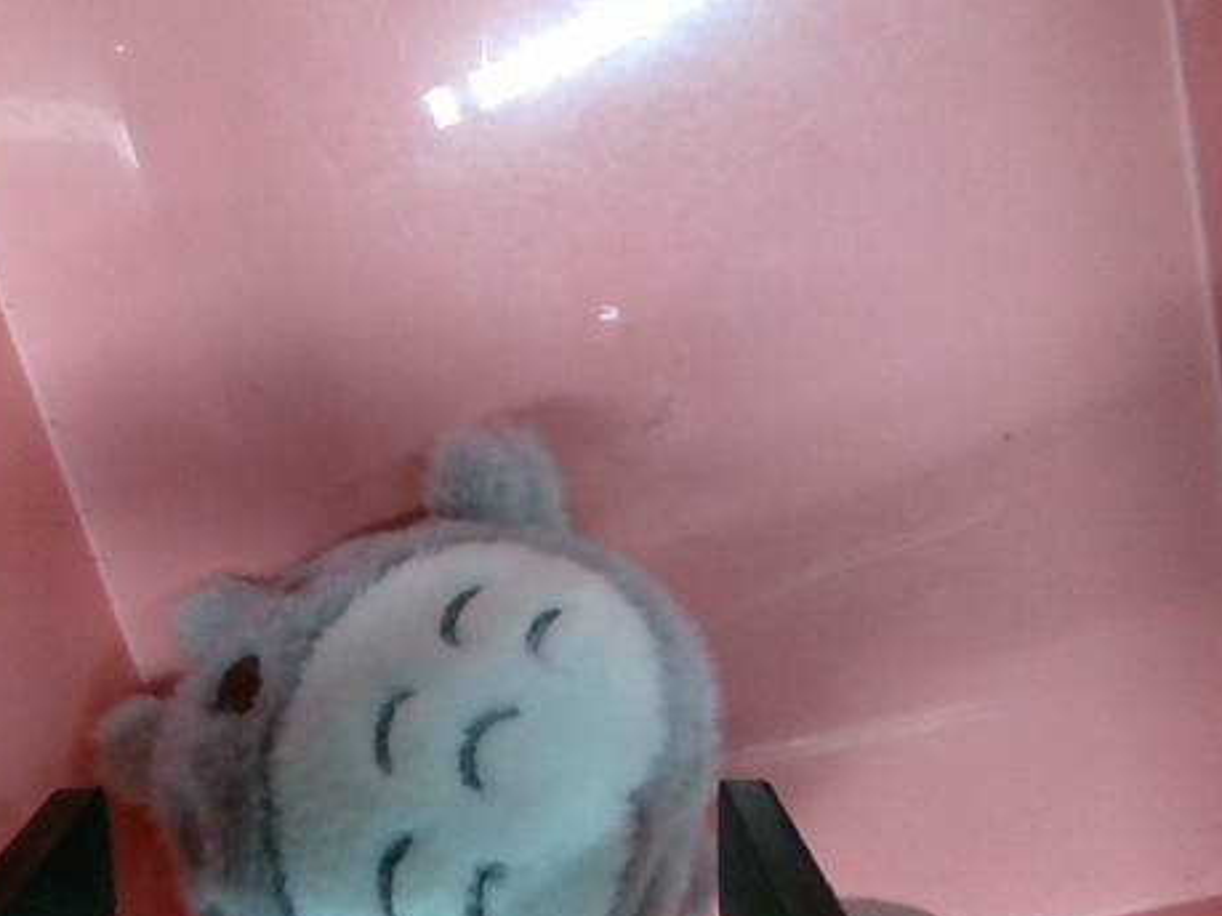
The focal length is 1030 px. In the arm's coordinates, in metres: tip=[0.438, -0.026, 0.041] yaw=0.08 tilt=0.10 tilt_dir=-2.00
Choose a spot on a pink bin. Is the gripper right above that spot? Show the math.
Pink bin: pixel (688, 318)
Where the gripper would land: (415, 802)
Gap right in the image ≈ 0.049 m
Gap up in the image ≈ 0.071 m
Image right, in the arm's axes = (cos(yaw), sin(yaw)) = (cos(0.08), sin(0.08)) = (0.997, 0.080)
Image up, in the arm's axes = (-sin(yaw), cos(yaw)) = (-0.080, 0.997)
Move = gap right × image right + gap up × image up = 0.049 × (0.997, 0.080) + 0.071 × (-0.080, 0.997) = (0.043, 0.075) m
Goal = tip + move = (0.438, -0.026) + (0.043, 0.075) = (0.481, 0.049) m
Distance to move = √(0.043² + 0.075²) = 0.086 m
Lined up (within 0.02 m)? 0.086 ≥ 0.02, so no
